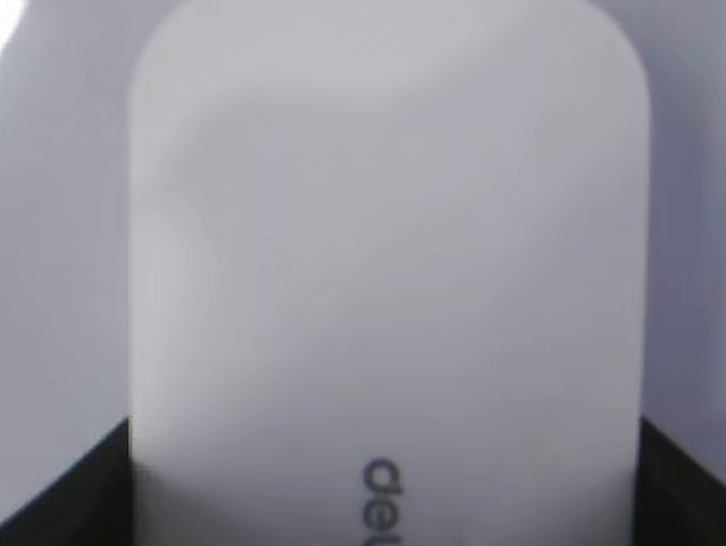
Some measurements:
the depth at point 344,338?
Along the camera's viewing axis, point 344,338 is 9.4 centimetres out.
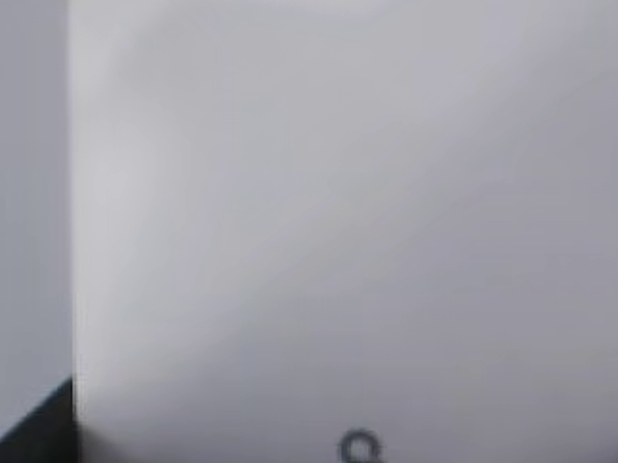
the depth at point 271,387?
Along the camera's viewing axis, point 271,387 is 9.4 centimetres out.
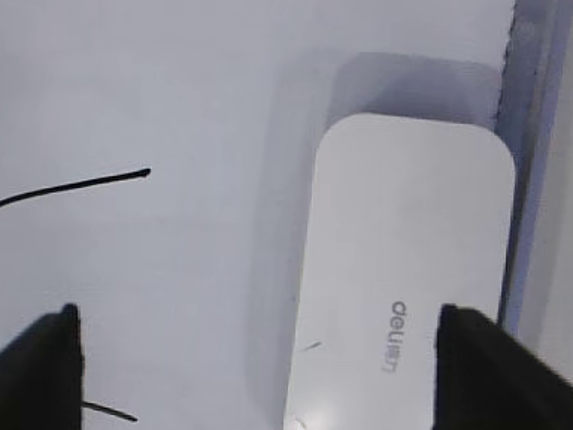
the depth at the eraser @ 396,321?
Along the camera's viewing axis, the eraser @ 396,321 is 22.5 centimetres out.
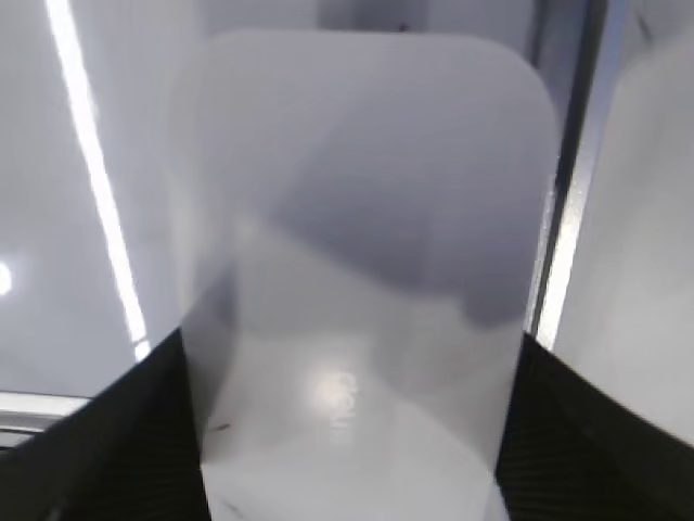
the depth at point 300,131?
Along the camera's viewing axis, point 300,131 is 8.5 centimetres out.
